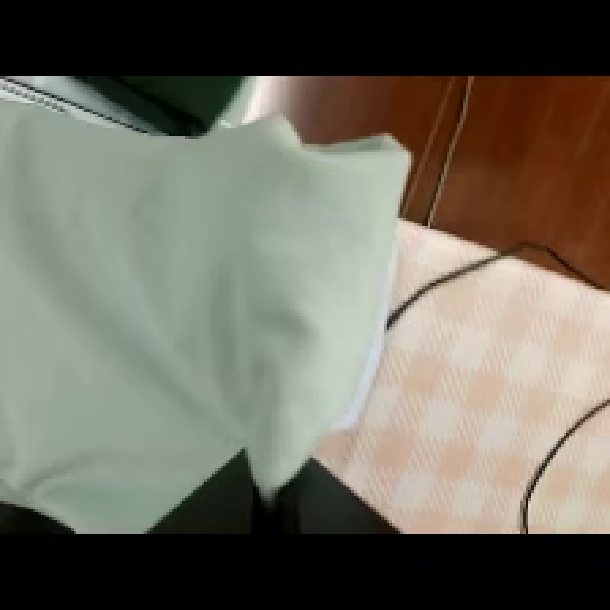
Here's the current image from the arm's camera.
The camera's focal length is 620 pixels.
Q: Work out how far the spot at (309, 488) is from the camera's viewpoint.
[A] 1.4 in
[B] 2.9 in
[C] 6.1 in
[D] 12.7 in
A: [C] 6.1 in
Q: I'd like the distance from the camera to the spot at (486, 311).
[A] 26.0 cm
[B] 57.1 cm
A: [B] 57.1 cm
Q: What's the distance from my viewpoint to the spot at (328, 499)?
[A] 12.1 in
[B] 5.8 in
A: [B] 5.8 in
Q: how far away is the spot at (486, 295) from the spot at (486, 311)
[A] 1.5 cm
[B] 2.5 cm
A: [A] 1.5 cm
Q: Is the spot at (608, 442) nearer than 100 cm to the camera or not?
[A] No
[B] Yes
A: [B] Yes
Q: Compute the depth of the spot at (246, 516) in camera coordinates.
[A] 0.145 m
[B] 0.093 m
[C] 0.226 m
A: [A] 0.145 m
